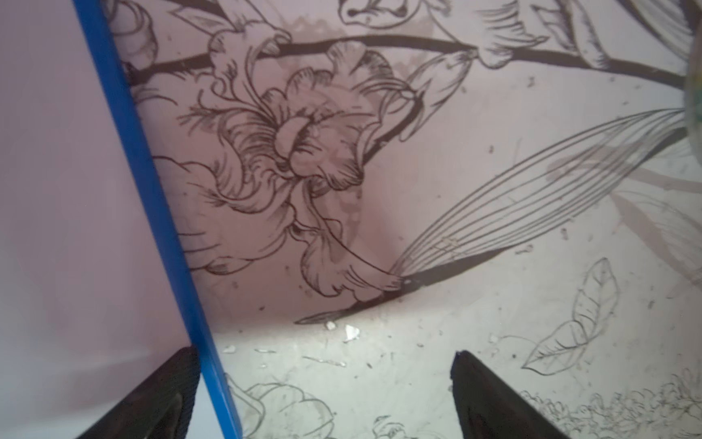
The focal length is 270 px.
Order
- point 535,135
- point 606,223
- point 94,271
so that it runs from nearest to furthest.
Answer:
point 94,271
point 535,135
point 606,223

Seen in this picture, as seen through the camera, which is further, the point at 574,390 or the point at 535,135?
the point at 574,390

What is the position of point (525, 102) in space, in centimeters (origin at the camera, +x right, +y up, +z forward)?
(7.2, 4.6, 11.9)

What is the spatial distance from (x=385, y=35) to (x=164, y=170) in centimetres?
8.7

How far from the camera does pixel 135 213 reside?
82mm

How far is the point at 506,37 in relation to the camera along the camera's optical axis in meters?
0.111

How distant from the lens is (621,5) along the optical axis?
12.5cm

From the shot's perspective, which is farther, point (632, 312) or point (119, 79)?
point (632, 312)

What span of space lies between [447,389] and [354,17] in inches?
6.00

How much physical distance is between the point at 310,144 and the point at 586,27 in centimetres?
12.7

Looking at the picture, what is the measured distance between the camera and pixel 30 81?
6.8 centimetres

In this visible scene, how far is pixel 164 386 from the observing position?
0.072 metres

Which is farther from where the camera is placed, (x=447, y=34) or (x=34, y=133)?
(x=447, y=34)

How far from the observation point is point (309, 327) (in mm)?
108

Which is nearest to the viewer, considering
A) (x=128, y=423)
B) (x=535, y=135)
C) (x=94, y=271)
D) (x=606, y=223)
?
(x=128, y=423)

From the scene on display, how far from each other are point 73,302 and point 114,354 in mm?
21

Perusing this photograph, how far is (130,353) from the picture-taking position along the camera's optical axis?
0.293ft

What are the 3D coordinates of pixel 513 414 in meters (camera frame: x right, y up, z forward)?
(0.039, -0.045, 0.072)

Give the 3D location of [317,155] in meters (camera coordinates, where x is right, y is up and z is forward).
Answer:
(-0.013, 0.022, 0.097)

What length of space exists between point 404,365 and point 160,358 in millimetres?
98

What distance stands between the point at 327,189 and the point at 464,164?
0.058m

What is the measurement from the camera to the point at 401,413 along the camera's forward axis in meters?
0.129

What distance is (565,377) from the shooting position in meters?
0.157
